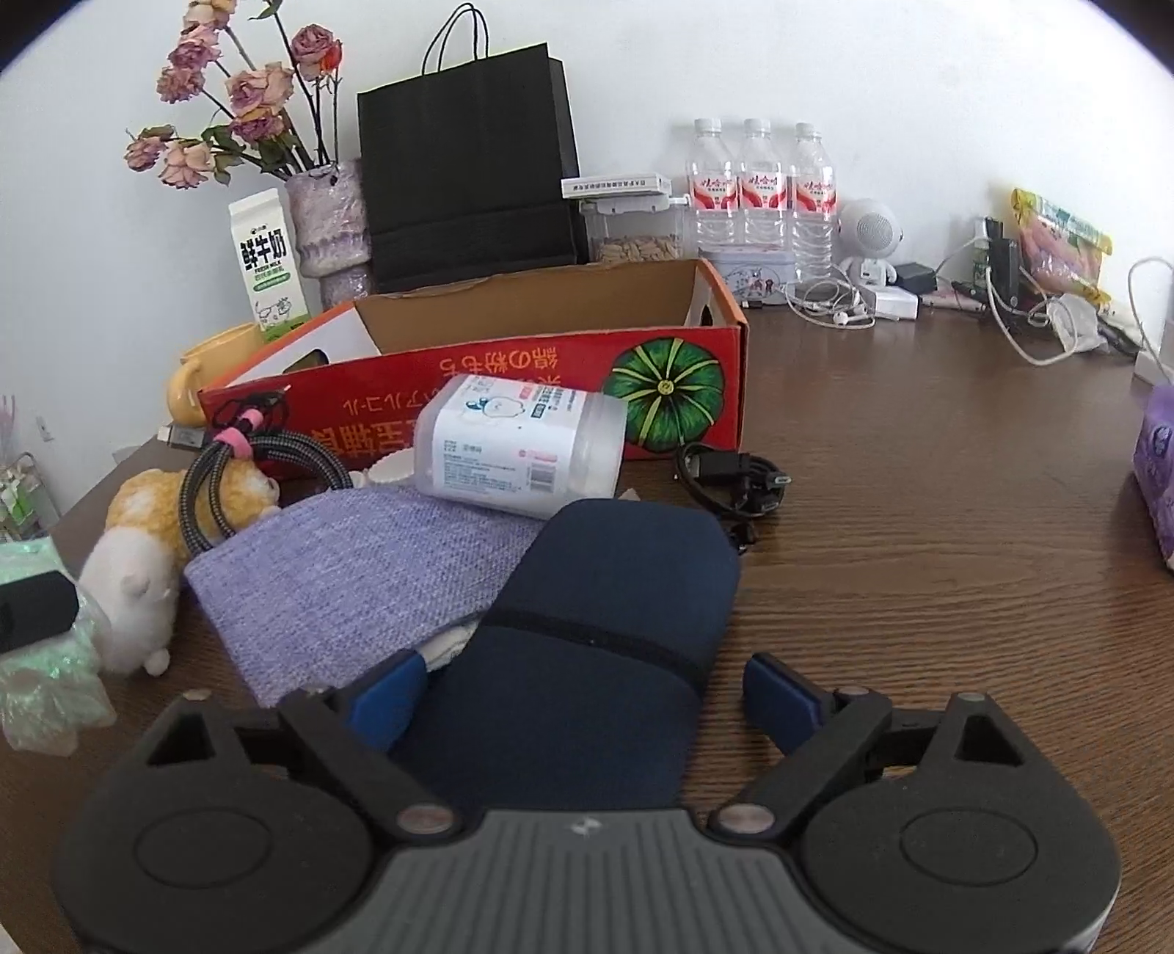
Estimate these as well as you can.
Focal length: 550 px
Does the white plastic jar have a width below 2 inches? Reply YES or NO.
NO
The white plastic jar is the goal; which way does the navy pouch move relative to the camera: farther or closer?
Farther
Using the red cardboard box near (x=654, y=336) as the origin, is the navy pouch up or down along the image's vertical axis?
Down
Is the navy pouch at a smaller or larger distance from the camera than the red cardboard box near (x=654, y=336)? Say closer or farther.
Closer
